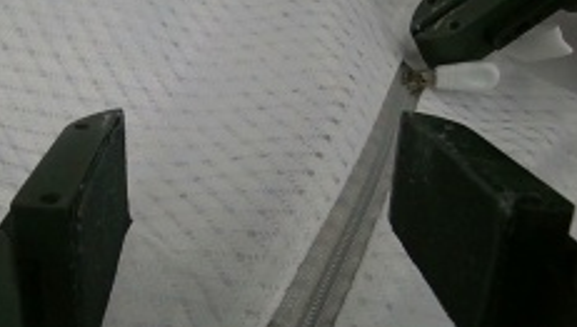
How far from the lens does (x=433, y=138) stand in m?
0.094

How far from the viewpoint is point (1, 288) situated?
5.8 cm

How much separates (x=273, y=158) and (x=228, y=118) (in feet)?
0.060

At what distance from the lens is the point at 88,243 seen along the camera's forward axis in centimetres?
7.7

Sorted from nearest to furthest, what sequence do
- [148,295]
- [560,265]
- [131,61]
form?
1. [560,265]
2. [148,295]
3. [131,61]

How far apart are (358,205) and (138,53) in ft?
0.267

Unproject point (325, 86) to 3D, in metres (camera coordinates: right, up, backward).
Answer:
(0.012, 0.026, -0.182)

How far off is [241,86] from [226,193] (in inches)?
1.46

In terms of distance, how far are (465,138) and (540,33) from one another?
124mm

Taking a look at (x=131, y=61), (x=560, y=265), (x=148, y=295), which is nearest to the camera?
(x=560, y=265)

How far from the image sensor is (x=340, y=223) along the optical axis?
163 mm

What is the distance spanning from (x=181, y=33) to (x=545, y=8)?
0.113m

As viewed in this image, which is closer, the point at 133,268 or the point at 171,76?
the point at 133,268

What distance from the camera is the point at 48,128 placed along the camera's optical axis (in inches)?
5.49

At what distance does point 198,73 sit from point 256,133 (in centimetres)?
2.6

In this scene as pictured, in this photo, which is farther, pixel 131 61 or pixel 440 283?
pixel 131 61

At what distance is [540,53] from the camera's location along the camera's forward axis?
0.685 ft

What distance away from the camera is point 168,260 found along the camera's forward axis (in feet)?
0.455

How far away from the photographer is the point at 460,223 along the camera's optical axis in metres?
0.086

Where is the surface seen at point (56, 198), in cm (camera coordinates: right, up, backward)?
(-3.3, -0.5, -7.2)

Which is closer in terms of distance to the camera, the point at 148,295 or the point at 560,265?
the point at 560,265

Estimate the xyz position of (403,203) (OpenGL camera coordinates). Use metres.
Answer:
(0.020, -0.007, -0.103)

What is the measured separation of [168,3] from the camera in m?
0.173
